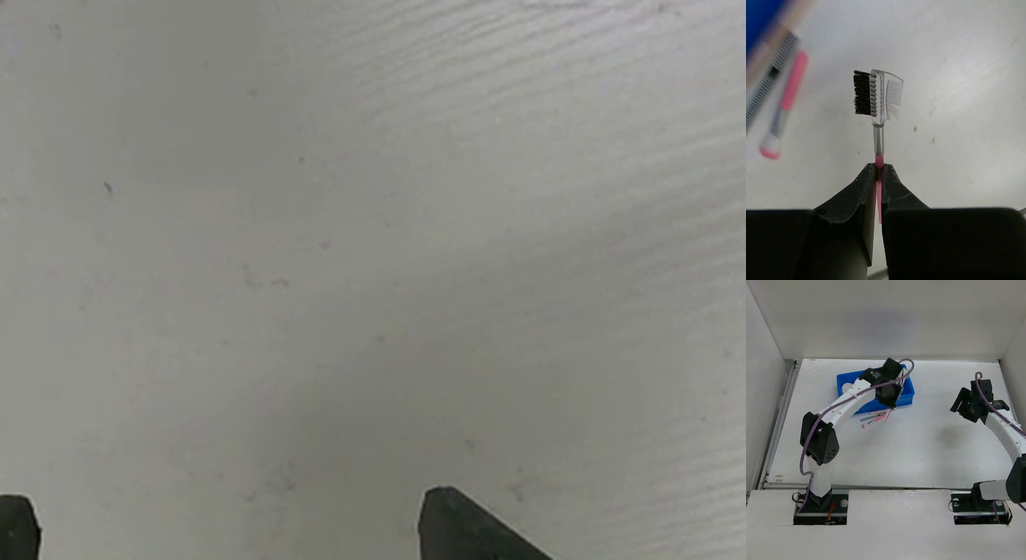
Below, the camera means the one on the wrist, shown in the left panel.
### Need depth of the surface at (305,32) from the camera.
0.248 m.

### How far does the camera sit from the surface at (128,391)?
0.273 m.

### what depth is the surface at (139,457) at
0.276 m.

### The surface at (399,363) — depth?
0.256 m.

### How far back from the lens is the surface at (628,420)?
0.247 m.

### Depth of the surface at (308,51) from the viewer?
0.248 m.

